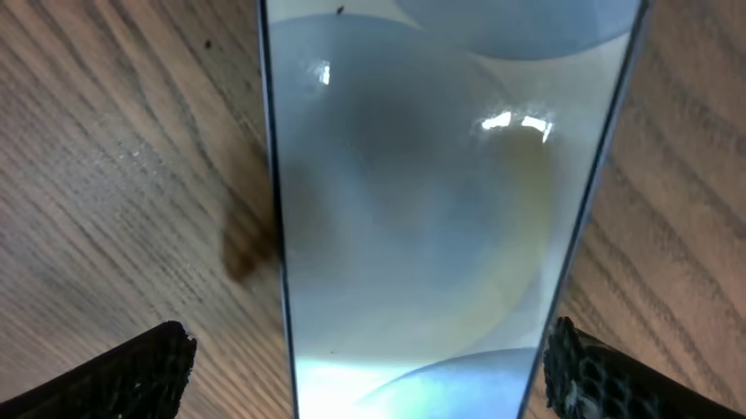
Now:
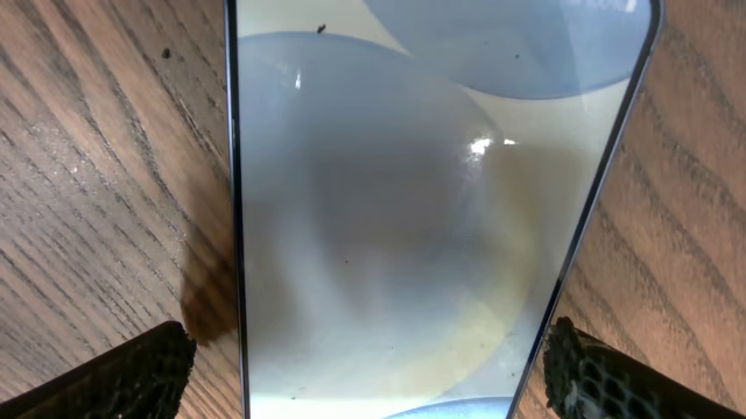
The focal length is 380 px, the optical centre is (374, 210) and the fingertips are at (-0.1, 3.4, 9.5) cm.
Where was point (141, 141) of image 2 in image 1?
[191, 125]
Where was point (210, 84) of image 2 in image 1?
[246, 69]
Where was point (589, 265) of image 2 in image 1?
[605, 220]
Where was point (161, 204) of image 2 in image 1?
[209, 180]
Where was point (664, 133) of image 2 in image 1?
[674, 86]
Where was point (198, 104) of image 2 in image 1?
[237, 88]
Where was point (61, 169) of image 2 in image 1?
[125, 153]
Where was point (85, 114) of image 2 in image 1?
[143, 104]
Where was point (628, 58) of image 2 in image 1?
[627, 12]
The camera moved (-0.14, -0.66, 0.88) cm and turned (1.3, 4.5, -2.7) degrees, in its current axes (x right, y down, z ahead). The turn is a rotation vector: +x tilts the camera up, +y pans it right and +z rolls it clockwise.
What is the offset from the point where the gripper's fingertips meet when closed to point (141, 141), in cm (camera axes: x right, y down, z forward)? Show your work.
In image 1: (191, 125)
Lens distortion: small
With the camera's turn undone = (191, 125) rotated by (-1.3, -4.5, 2.7) degrees = (158, 121)
Parallax in y = 121 - 141 = -20 px
Pixels from centre = 121 - 210 = -89 px
Depth = (focal length * move down - pixels from centre * move ahead) / parallax = (380 * (-0.66) - (-89) * 0.88) / (-20) = (-250.8 - (-78.32)) / (-20) = -172.48 / (-20) = 8.6 cm
Right of the camera = (x - centre x) * depth / focal length = (141 - 374) * 8.6 / 380 = -5.3 cm
Down from the camera = (y - centre y) * depth / focal length = (141 - 210) * 8.6 / 380 = -1.6 cm
From the fingertips = (right, down, depth) - fingertips = (-5.3, -1.6, 8.6) - (-0.1, 3.4, 9.5) = (-5.2, -5.0, -0.9) cm
Between the fingers? no
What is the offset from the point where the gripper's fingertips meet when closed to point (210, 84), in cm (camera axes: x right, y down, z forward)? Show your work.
In image 1: (246, 69)
Lens distortion: small
With the camera's turn undone = (246, 69) rotated by (-1.3, -4.5, 2.7) degrees = (220, 68)
Parallax in y = 68 - 84 = -16 px
Pixels from centre = 68 - 210 = -142 px
Depth = (focal length * move down - pixels from centre * move ahead) / parallax = (380 * (-0.66) - (-142) * 0.88) / (-16) = (-250.8 - (-124.96)) / (-16) = -125.84 / (-16) = 7.9 cm
Right of the camera = (x - centre x) * depth / focal length = (210 - 374) * 7.9 / 380 = -3.4 cm
Down from the camera = (y - centre y) * depth / focal length = (84 - 210) * 7.9 / 380 = -2.6 cm
From the fingertips = (right, down, depth) - fingertips = (-3.4, -2.6, 7.9) - (-0.1, 3.4, 9.5) = (-3.3, -6.0, -1.6) cm
Between the fingers? no
